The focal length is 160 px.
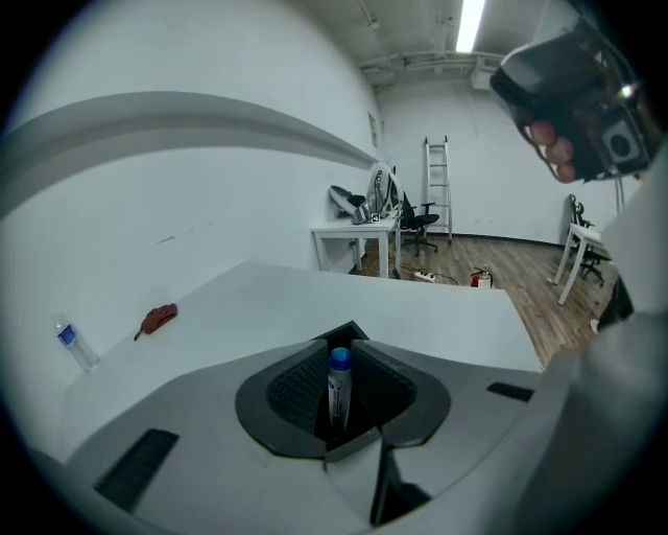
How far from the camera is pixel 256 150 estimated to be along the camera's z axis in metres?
0.622

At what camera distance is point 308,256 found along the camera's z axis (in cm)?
110.1

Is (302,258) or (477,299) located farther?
(302,258)

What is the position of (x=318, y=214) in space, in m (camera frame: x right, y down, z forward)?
(-0.129, -0.396, 1.151)

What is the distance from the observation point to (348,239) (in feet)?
5.377

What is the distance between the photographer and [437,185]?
7.466 ft

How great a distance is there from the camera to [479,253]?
75.01 inches

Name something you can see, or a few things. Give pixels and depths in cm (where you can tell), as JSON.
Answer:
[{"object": "pen holder", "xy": [347, 331]}, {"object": "blue cap", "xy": [340, 358], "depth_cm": 9.3}]

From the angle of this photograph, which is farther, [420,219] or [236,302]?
[420,219]

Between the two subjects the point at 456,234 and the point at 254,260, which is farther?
the point at 456,234

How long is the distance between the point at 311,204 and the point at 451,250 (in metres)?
2.235

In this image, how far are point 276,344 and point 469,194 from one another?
339.5 cm

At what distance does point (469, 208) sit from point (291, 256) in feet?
10.198

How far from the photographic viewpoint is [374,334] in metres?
0.262

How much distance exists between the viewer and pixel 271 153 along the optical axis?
0.703 metres

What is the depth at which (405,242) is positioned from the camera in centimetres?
253.9

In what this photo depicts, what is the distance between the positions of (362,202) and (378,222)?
339 millimetres

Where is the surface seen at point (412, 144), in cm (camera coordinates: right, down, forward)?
(136.1, -217.2, 221.3)
